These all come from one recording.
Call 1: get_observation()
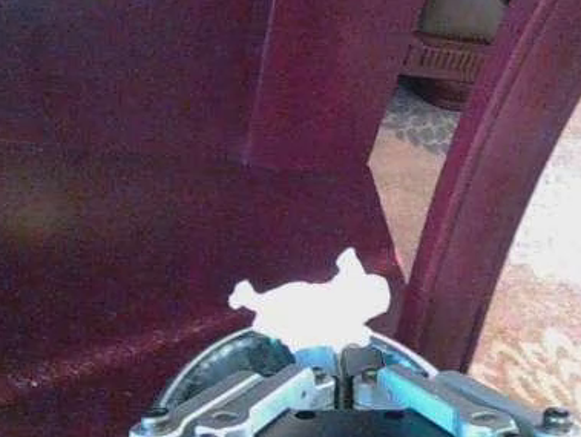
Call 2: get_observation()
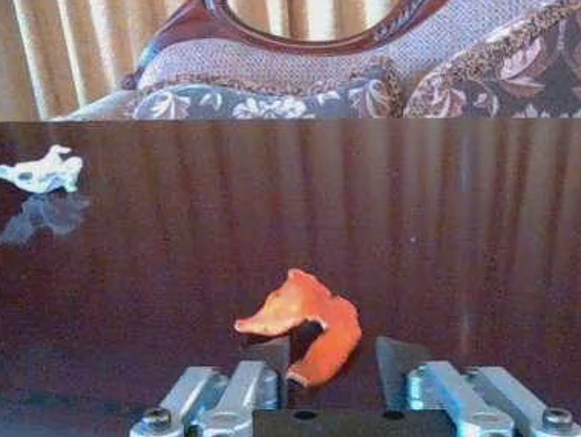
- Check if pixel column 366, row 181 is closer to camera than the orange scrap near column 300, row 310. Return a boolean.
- False
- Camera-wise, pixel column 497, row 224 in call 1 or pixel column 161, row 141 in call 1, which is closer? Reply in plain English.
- That's pixel column 497, row 224 in call 1.
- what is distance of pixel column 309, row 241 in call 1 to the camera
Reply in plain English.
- Estimated at 76.3 cm.
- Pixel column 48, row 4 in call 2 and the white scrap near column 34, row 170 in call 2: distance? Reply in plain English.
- ~225.7 cm
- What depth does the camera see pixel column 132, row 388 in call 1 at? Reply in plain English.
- The depth is 57.6 cm.
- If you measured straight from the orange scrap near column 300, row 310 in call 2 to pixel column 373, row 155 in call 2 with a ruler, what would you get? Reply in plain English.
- Straight line: 21.5 cm.
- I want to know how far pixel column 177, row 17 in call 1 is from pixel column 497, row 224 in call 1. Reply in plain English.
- Just about 45.0 cm.
